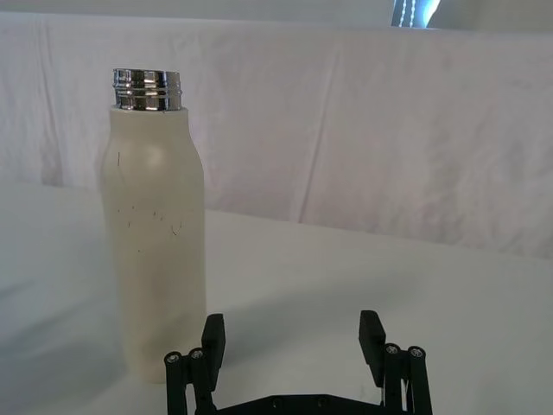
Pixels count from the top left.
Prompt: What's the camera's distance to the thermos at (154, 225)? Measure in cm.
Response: I'd estimate 21.3 cm.

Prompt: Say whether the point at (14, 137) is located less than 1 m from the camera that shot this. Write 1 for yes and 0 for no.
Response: 1

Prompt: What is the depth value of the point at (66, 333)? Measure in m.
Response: 0.305 m from the camera.

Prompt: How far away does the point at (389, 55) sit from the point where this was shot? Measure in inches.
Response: The depth is 19.7 in.

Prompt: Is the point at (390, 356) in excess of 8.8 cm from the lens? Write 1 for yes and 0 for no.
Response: 1

